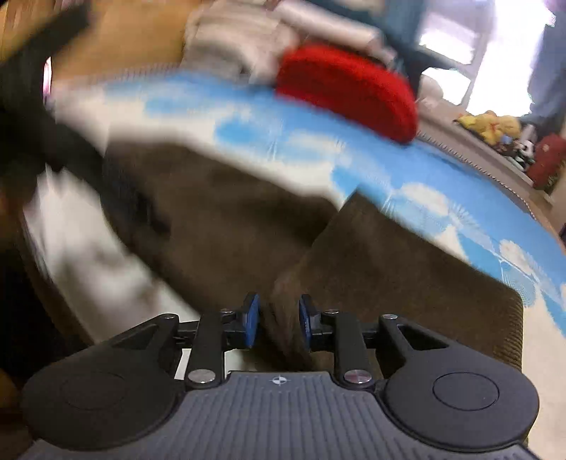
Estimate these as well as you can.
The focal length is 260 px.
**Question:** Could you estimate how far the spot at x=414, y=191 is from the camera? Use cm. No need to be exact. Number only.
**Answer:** 54

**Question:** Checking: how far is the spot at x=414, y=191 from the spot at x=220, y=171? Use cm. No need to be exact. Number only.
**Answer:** 43

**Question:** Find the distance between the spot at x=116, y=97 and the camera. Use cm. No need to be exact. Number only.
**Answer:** 71

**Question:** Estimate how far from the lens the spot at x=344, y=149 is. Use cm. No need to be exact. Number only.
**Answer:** 64

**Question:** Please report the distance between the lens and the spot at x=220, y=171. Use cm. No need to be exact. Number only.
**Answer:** 38

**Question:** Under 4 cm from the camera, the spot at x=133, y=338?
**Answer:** nope

